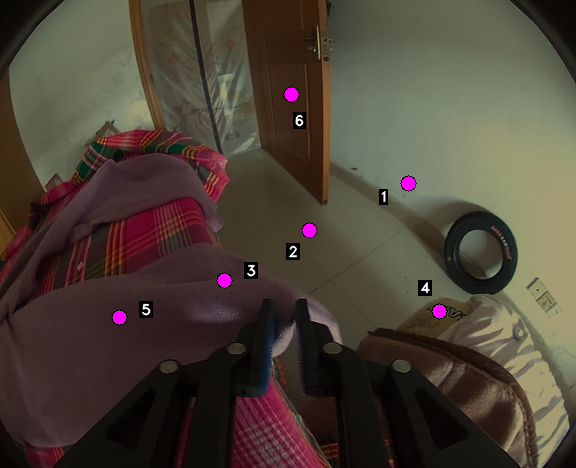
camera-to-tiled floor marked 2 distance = 117.4 cm.
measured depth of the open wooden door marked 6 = 103.2 cm.
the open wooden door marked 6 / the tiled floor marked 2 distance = 78.8 cm.
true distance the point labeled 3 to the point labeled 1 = 116.5 cm.
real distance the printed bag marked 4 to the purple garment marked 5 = 52.2 cm.
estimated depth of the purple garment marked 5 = 11.3 cm.
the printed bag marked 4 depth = 38.2 cm.
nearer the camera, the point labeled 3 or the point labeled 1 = The point labeled 3.
